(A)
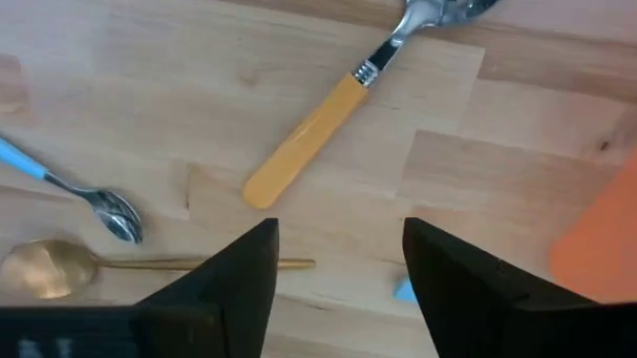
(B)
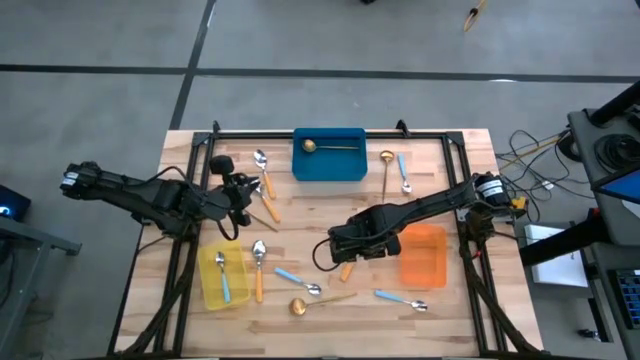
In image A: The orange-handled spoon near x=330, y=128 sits 0.17 meters from the camera.
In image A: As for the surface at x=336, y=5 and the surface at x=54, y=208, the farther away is the surface at x=54, y=208.
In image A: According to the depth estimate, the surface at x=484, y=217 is 0.20 meters from the camera.
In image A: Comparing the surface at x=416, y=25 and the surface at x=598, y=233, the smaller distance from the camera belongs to the surface at x=416, y=25.
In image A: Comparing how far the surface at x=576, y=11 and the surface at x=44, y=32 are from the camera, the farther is the surface at x=44, y=32.
